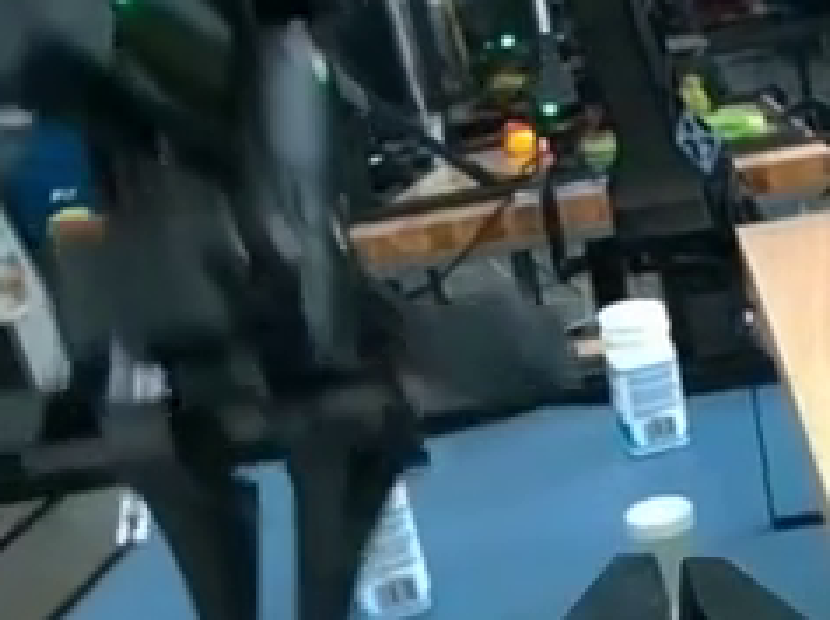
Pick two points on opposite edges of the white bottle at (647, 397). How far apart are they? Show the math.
True span ≈ 8.6 cm
Endpoints: (629, 304), (658, 448)
Span in the image = √((658 - 629)² + (448 - 304)²) = 147 px
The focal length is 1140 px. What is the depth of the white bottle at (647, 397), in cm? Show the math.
Distance from the camera = focal length · true span / span in the image = 1140 · 8.6 / 147 = 66.7 cm
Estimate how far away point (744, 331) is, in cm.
75.7
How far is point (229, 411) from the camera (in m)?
0.327
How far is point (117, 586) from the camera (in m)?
0.632
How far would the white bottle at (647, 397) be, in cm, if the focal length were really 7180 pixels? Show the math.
Distance from the camera = focal length · true span / span in the image = 7180 · 8.6 / 147 = 420.1 cm
